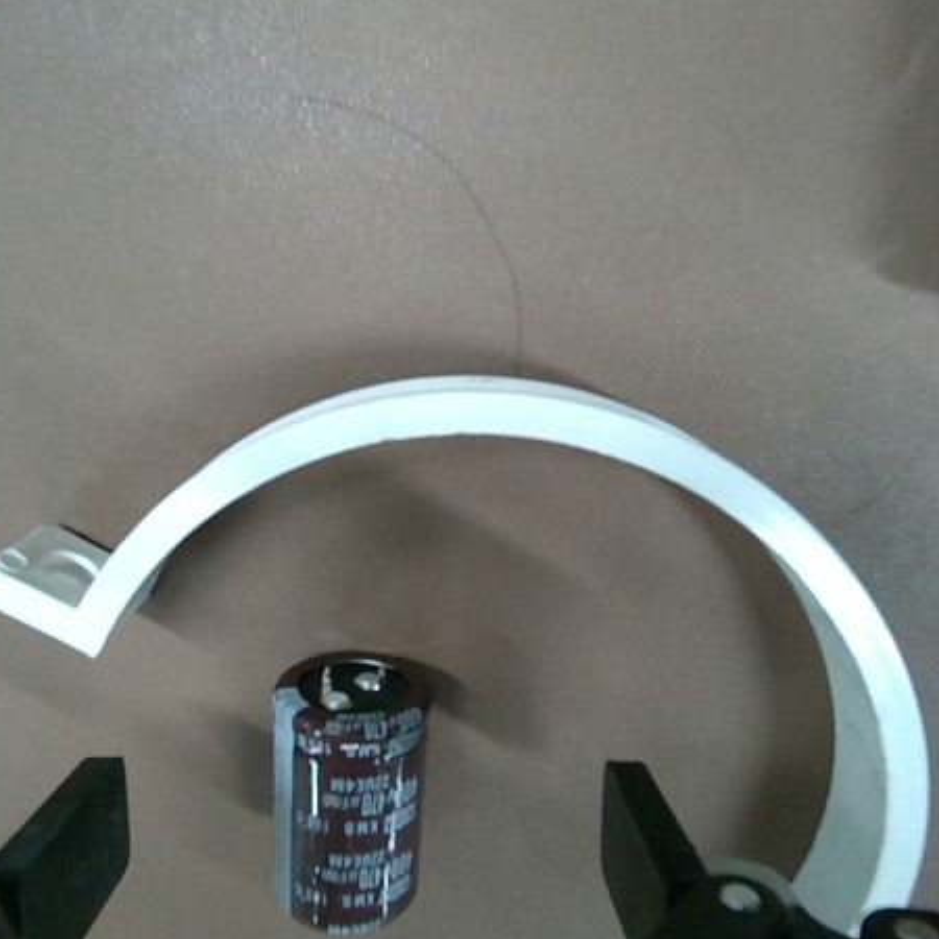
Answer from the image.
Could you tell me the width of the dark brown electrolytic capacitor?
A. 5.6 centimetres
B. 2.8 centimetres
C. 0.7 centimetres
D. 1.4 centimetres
B

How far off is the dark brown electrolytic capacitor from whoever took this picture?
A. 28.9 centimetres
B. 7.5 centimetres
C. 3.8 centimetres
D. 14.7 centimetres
D

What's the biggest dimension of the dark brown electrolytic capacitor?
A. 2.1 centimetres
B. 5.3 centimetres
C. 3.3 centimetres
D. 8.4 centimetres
B

